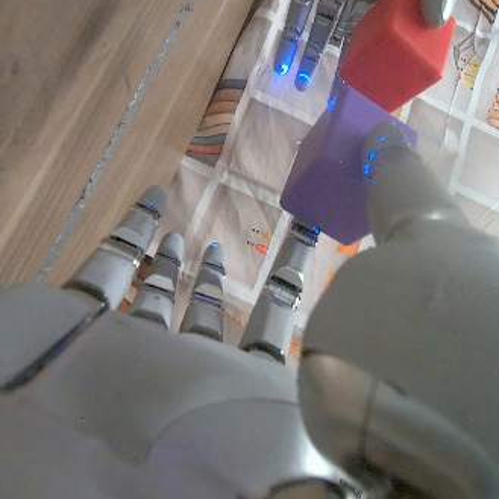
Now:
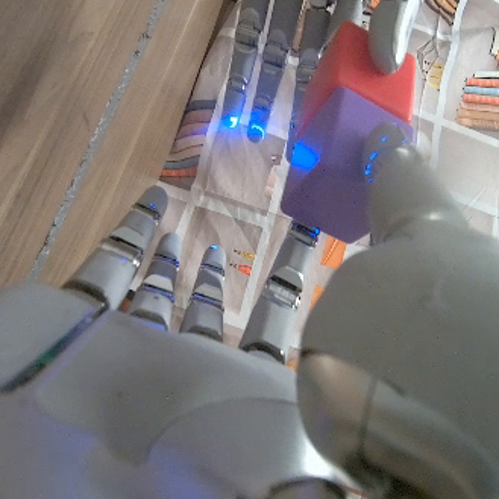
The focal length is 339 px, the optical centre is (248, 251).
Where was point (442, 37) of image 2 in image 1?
[481, 34]
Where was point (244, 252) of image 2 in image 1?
[263, 232]
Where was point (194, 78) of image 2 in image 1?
[227, 56]
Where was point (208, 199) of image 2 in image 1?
[231, 177]
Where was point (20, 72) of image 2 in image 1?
[77, 28]
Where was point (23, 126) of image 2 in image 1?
[74, 81]
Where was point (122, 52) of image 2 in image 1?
[164, 21]
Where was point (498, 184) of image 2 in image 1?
out of view
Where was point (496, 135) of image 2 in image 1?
out of view
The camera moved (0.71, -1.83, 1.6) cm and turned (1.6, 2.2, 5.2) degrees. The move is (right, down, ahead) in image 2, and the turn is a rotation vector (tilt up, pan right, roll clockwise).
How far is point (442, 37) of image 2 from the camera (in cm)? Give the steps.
Match in image 1: (481, 34)
Lens distortion: small, but non-square pixels can throw off triangulation
Depth ≈ 76.6 cm
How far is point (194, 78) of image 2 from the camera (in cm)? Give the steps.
Match in image 1: (227, 56)
Lens distortion: small, but non-square pixels can throw off triangulation
Depth ≈ 65.6 cm
